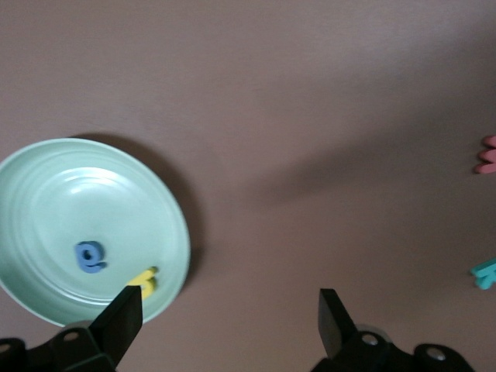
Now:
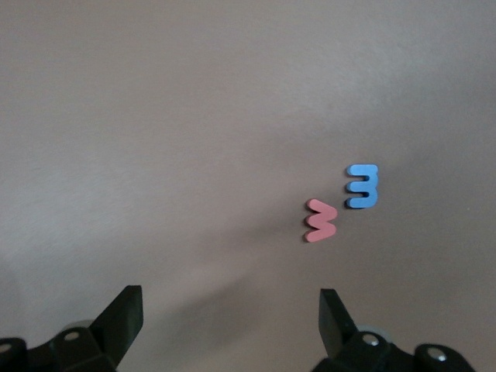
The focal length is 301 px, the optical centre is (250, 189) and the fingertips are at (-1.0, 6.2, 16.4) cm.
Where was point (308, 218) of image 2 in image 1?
[484, 152]
